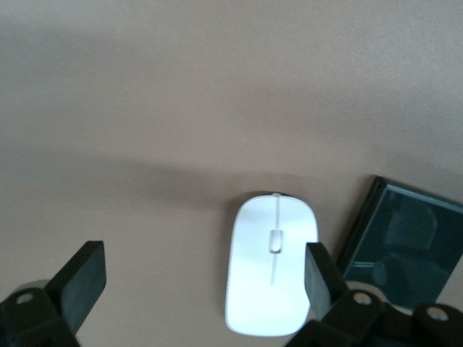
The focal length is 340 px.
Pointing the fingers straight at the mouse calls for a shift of 4.0 centimeters right and 0.2 centimeters up.
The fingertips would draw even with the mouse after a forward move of 5.2 centimeters.
